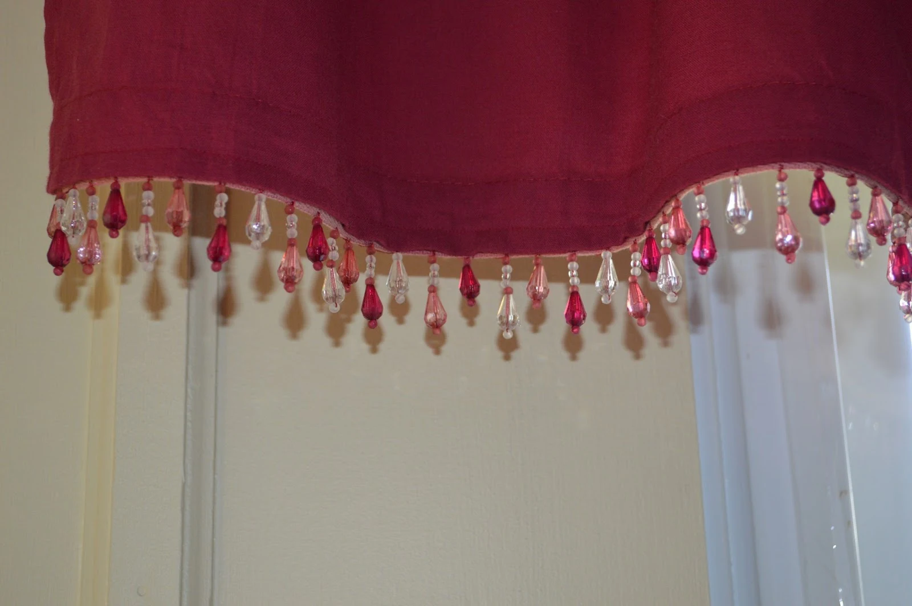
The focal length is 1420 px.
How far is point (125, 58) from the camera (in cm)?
65.7
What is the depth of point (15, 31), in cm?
87.2
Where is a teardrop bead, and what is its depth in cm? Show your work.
Position in the image: (258, 223)
Edge pixels: (256, 250), (260, 193)
Apparent size = √((260 - 256)² + (250 - 193)²) = 57 px
Actual size ≈ 2.7 cm
Distance from the camera = focal length · actual size / apparent size = 1420 · 2.7 / 57 = 67.3 cm
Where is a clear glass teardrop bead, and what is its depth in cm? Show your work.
Position in the image: (73, 217)
Edge pixels: (73, 189), (74, 244)
Apparent size = √((74 - 73)² + (244 - 189)²) = 55 px
Actual size ≈ 2.7 cm
Distance from the camera = focal length · actual size / apparent size = 1420 · 2.7 / 55 = 69.7 cm
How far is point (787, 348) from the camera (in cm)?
94.0
